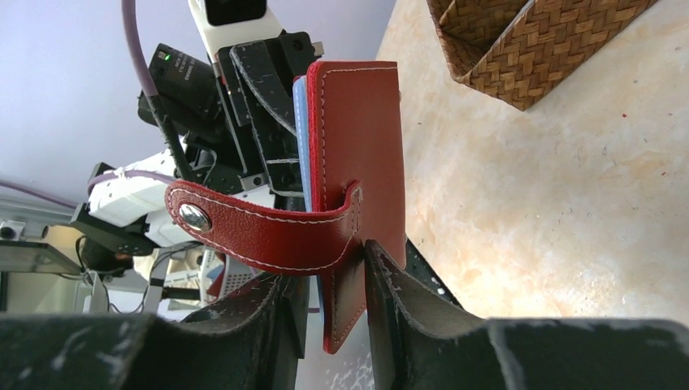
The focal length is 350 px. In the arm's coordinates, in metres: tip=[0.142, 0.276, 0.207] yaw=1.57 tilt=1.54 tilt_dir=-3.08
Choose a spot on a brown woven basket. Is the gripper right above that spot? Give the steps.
Brown woven basket: pixel (517, 44)
Spot straight below the gripper: (621, 310)
Error right in the picture ≈ 0.050 m, after correcting for the viewing angle (in raw pixels, the point is left of the landing spot)
Error up in the picture ≈ 0.173 m
Picture right, in the arm's axes = (cos(yaw), sin(yaw)) = (cos(1.57), sin(1.57)) = (0.001, 1.000)
Picture up, in the arm's axes = (-sin(yaw), cos(yaw)) = (-1.000, 0.001)
Move = error right · picture right + error up · picture up = 0.050 · (0.001, 1.000) + 0.173 · (-1.000, 0.001) = (-0.173, 0.050) m
Target = tip + move = (0.142, 0.276) + (-0.173, 0.050) = (-0.031, 0.326) m
Length of the move = √((-0.173)² + 0.050²) = 0.180 m
Lined up (within 0.02 m)? 0.180 ≥ 0.02, so no
